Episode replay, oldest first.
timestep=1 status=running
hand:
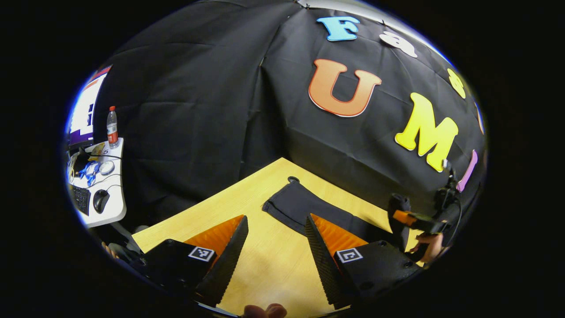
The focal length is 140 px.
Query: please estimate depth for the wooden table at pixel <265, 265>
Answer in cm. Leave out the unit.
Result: 22.4
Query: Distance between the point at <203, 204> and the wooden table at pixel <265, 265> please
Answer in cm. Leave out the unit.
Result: 23.2
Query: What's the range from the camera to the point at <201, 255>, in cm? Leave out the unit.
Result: 5.8
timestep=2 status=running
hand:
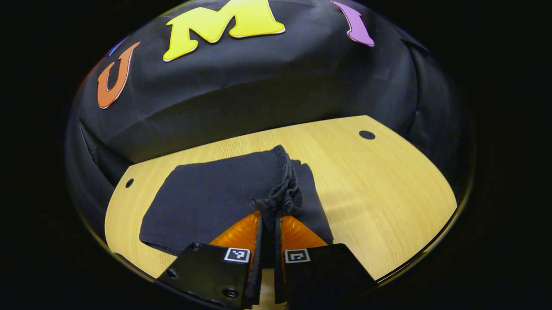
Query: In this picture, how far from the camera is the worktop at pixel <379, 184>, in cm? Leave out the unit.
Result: 19.5
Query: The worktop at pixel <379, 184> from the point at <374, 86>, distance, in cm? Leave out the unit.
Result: 35.5
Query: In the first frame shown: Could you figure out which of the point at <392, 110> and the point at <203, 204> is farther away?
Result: point at <392, 110>
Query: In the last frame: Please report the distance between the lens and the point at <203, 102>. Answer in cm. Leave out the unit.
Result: 26.5
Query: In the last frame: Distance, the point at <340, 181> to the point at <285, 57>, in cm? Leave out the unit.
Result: 31.0
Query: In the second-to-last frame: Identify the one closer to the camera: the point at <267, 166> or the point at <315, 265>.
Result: point at <315, 265>
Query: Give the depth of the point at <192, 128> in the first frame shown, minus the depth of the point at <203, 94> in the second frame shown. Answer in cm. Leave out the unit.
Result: 27.5
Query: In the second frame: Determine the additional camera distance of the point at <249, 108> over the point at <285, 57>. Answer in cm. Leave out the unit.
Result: 8.3
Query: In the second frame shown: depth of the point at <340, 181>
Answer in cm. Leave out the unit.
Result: 22.0
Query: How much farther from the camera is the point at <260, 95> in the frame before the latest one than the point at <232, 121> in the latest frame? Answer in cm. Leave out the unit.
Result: 31.8
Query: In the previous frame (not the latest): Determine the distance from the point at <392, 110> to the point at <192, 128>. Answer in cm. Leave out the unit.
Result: 87.0
